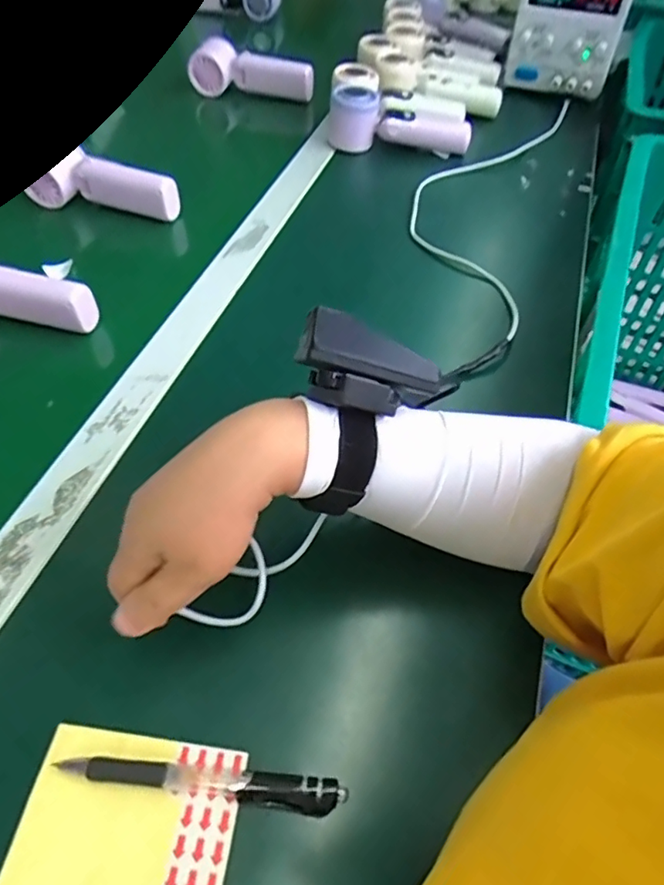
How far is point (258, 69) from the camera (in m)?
0.748
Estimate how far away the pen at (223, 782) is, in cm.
27.4
